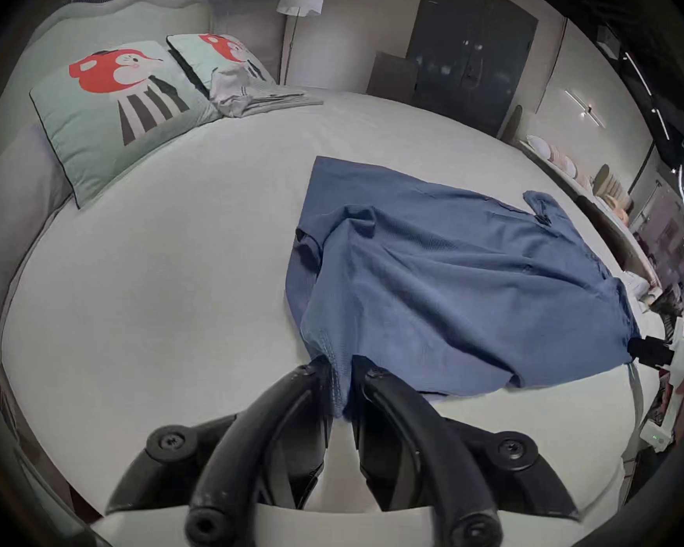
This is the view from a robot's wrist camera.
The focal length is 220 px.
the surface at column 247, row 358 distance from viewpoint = 133 mm.
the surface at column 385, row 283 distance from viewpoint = 179 mm.
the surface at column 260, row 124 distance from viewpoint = 397 mm.
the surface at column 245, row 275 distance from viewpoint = 169 mm.
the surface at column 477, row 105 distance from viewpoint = 1848 mm.
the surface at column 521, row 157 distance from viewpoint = 794 mm.
